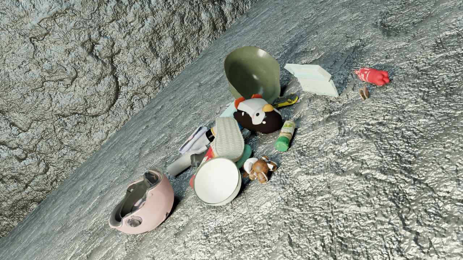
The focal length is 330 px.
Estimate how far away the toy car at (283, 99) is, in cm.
124.6
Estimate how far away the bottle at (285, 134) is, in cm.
104.8
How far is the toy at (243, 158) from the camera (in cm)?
114.4
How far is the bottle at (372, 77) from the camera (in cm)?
99.6
